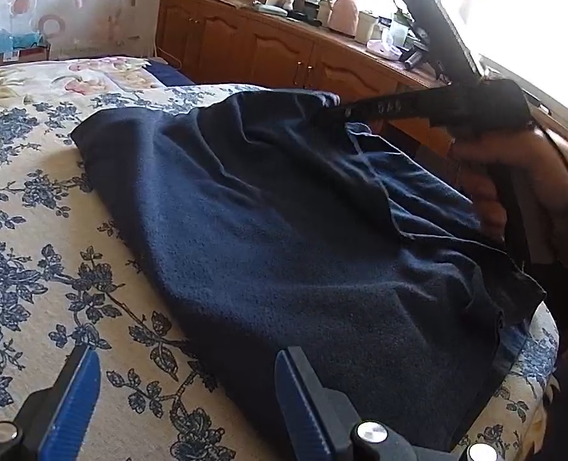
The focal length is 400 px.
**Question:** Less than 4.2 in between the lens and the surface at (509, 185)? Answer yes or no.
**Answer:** No.

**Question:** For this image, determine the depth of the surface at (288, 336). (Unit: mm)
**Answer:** 180 mm.

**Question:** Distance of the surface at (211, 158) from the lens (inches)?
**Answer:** 11.2 in.

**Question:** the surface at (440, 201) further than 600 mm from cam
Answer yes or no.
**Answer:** No.

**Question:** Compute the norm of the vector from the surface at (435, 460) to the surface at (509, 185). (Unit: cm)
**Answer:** 23.2 cm.

